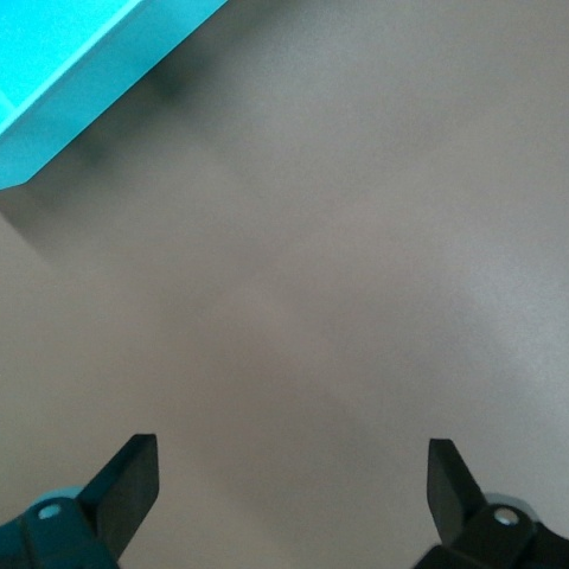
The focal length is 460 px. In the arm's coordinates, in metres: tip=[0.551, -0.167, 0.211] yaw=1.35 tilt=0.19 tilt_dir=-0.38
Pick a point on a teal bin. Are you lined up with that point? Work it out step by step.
Teal bin: at (32, 68)
Where the gripper would land: (317, 294)
Error right in the picture ≈ -0.202 m
Error up in the picture ≈ 0.172 m
Picture right, in the arm's axes = (cos(yaw), sin(yaw)) = (cos(1.35), sin(1.35)) = (0.219, 0.976)
Picture up, in the arm's axes = (-sin(yaw), cos(yaw)) = (-0.976, 0.219)
Move = error right × picture right + error up × picture up = -0.202 × (0.219, 0.976) + 0.172 × (-0.976, 0.219) = (-0.212, -0.159) m
Target = tip + move = (0.551, -0.167) + (-0.212, -0.159) = (0.339, -0.326) m
Length of the move = √((-0.212)² + (-0.159)²) = 0.265 m
Lined up (within 0.02 m)? 0.265 ≥ 0.02, so no
